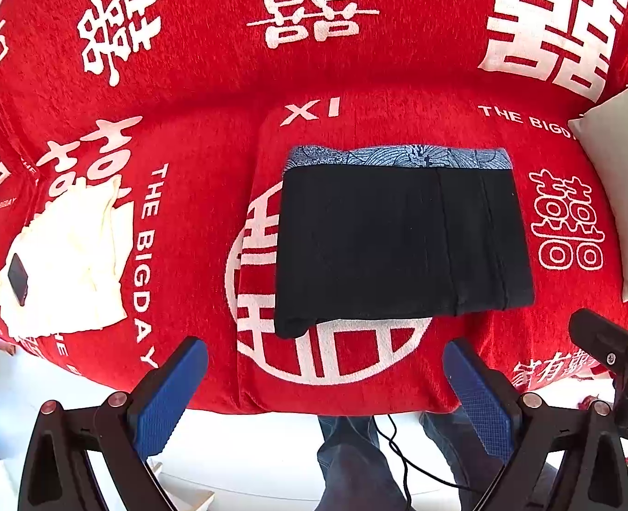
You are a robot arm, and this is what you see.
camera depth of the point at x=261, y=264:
40.4 cm.
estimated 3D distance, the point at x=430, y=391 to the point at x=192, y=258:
40.6 cm.
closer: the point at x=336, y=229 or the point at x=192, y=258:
The point at x=336, y=229.
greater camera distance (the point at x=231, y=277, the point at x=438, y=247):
The point at x=231, y=277.
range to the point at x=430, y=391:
33.9 cm.
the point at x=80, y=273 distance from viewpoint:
44.5 cm.
